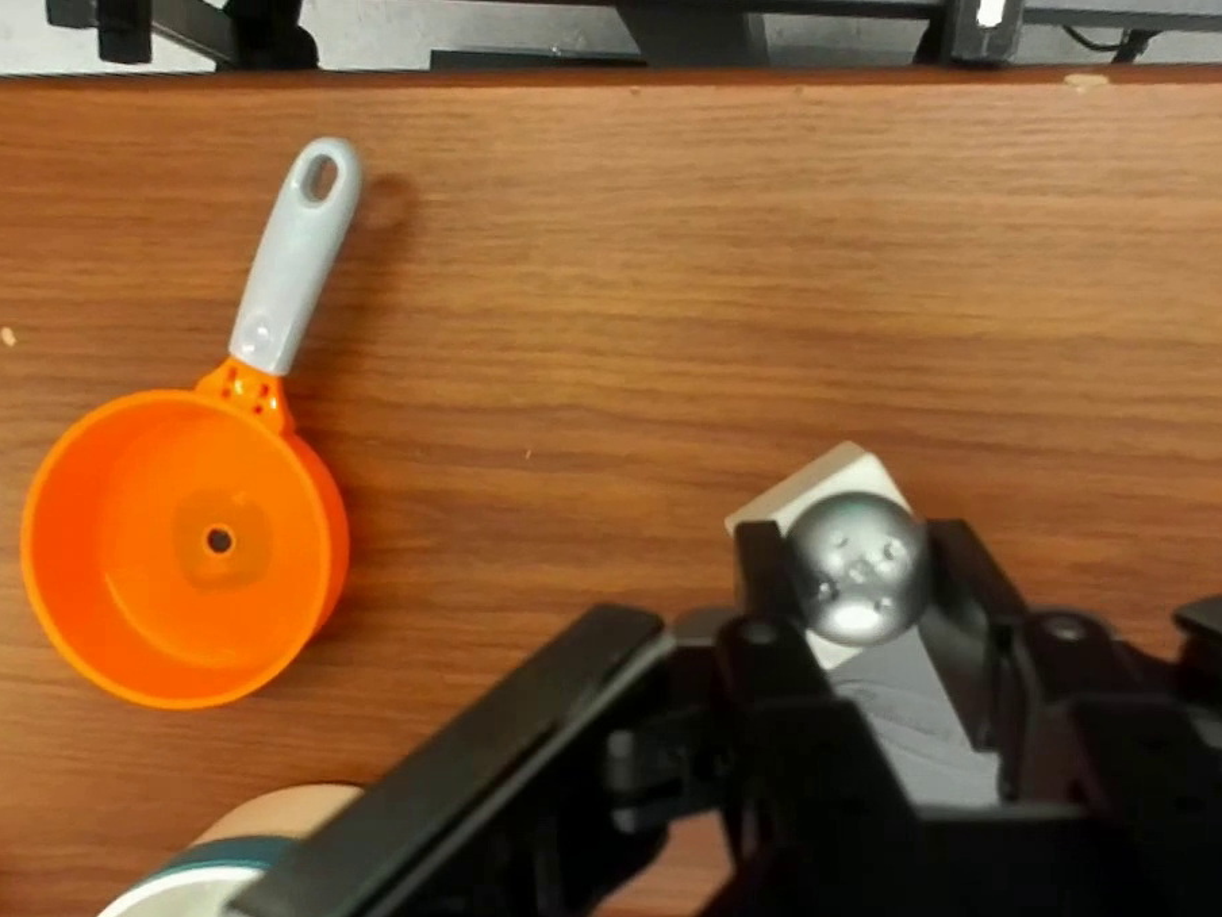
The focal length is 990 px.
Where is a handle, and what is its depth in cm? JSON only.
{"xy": [307, 218], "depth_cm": 25.7}
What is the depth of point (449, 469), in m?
0.294
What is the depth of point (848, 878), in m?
0.078
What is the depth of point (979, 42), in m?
0.257
